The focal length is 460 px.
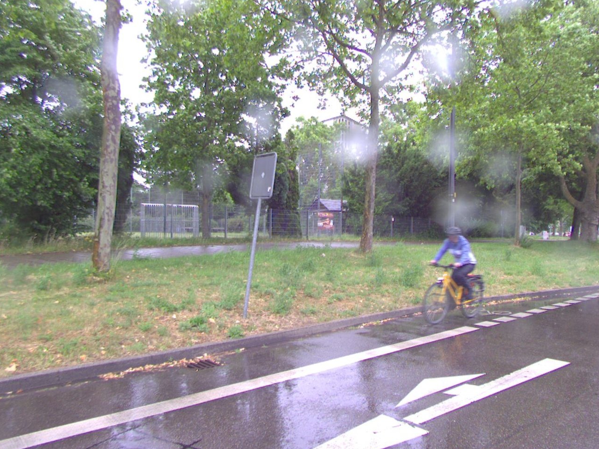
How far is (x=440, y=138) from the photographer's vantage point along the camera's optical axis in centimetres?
2869

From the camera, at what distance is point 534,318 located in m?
8.26

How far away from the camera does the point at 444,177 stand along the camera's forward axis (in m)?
33.0

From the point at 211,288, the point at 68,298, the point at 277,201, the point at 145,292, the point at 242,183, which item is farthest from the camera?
the point at 277,201

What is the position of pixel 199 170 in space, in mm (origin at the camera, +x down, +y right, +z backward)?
(-2165, -4192, -19471)

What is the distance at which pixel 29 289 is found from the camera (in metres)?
7.25

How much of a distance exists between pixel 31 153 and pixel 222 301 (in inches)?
401

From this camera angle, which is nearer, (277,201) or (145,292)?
(145,292)

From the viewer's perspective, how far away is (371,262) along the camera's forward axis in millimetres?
12852

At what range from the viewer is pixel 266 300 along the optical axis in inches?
316

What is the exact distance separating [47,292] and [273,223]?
1653 cm

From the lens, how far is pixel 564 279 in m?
13.2

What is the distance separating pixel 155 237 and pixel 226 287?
13725mm

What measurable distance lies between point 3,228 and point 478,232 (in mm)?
37664

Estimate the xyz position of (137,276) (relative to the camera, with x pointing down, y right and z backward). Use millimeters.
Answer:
(961, -3086, -8805)

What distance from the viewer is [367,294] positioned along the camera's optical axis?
934cm

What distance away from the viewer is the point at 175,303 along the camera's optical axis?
7052 mm

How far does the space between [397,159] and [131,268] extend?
23.6 m

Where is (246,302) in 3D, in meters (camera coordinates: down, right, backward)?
(1.27, -0.89, -7.74)

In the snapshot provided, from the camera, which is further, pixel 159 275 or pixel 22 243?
pixel 22 243

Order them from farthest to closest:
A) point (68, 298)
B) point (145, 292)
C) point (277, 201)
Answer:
point (277, 201)
point (145, 292)
point (68, 298)

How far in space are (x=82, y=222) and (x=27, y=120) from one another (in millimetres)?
53148

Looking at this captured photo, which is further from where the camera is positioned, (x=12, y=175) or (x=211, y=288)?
(x=12, y=175)
